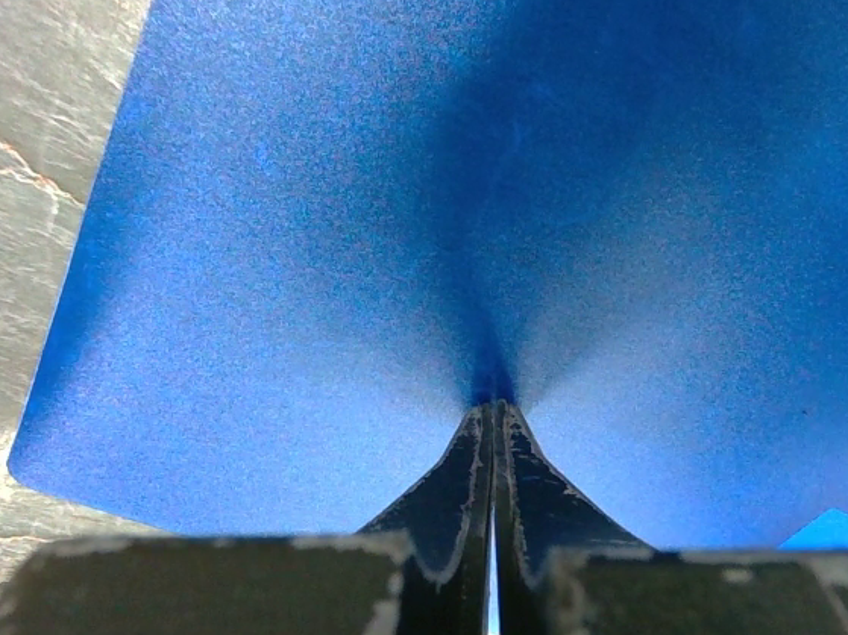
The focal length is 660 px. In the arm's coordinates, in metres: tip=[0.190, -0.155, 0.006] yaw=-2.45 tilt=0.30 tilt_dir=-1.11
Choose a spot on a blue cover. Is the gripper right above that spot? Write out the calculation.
Blue cover: at (721, 208)
Spot straight below the gripper: (492, 416)
Gap right in the picture ≈ 0.044 m
Gap up in the picture ≈ 0.051 m
Picture right, in the arm's axes = (cos(yaw), sin(yaw)) = (cos(-2.45), sin(-2.45)) = (-0.770, -0.638)
Picture up, in the arm's axes = (-sin(yaw), cos(yaw)) = (0.638, -0.770)
Move = gap right · picture right + gap up · picture up = 0.044 · (-0.770, -0.638) + 0.051 · (0.638, -0.770) = (-0.001, -0.067) m
Goal = tip + move = (0.190, -0.155) + (-0.001, -0.067) = (0.189, -0.222) m
Length of the move = √((-0.001)² + (-0.067)²) = 0.067 m
Lined up (within 0.02 m)? 0.067 ≥ 0.02, so no
